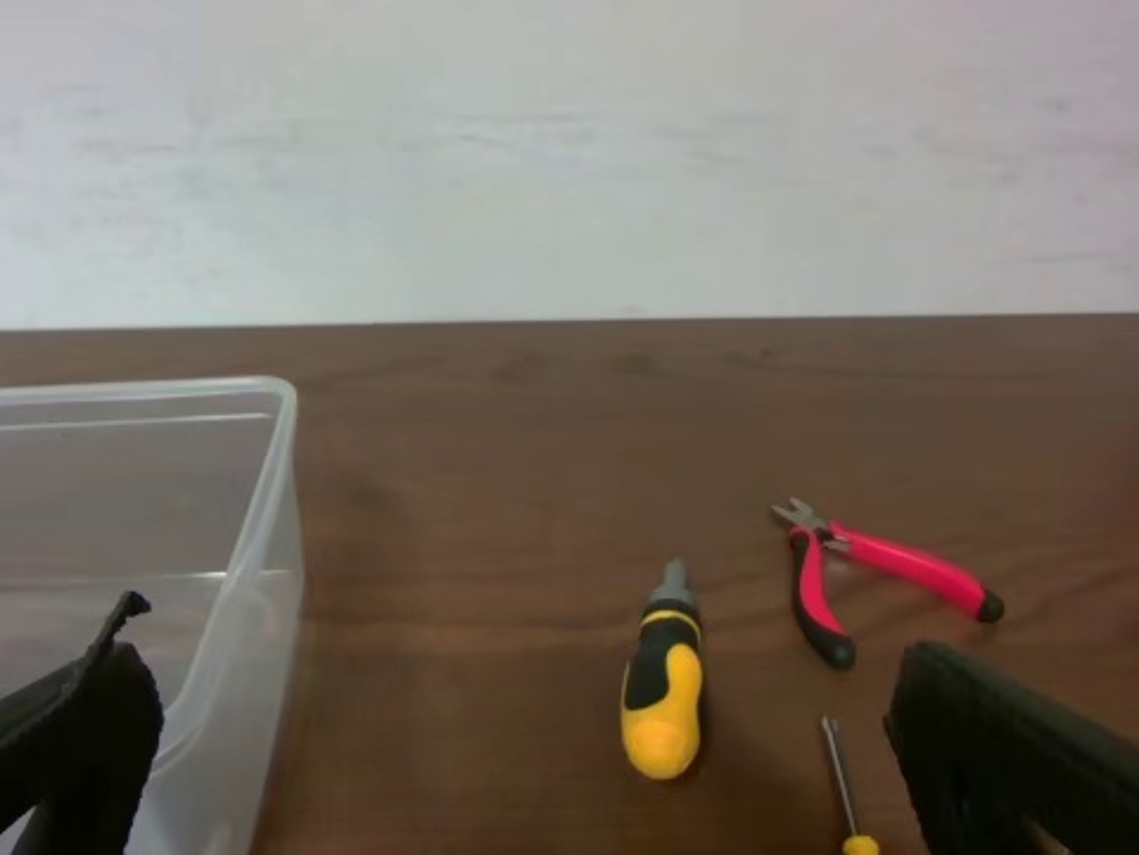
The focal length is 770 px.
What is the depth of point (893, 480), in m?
0.423
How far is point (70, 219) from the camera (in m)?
0.562
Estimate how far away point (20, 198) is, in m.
0.553
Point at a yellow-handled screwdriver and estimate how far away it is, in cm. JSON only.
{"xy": [663, 673], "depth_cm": 27.3}
